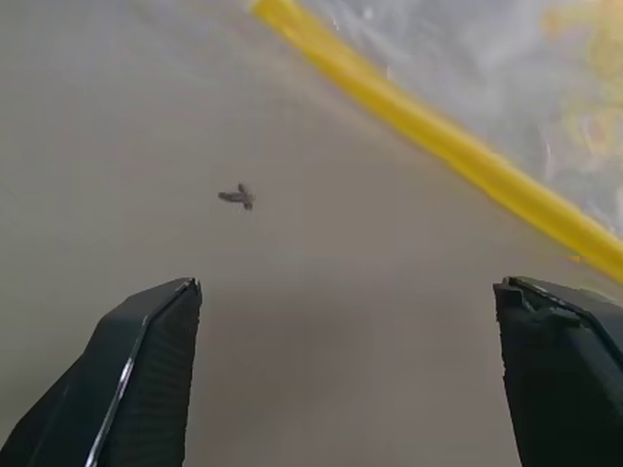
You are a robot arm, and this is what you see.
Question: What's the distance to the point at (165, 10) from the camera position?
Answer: 6.8 inches

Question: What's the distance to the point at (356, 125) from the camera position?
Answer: 6.7 inches

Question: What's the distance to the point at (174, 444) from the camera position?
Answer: 3.1 inches

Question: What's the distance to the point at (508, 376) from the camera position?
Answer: 3.6 inches

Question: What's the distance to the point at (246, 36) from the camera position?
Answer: 6.9 inches

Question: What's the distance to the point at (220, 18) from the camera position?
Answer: 7.0 inches

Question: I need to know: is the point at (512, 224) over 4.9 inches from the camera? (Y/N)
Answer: Y

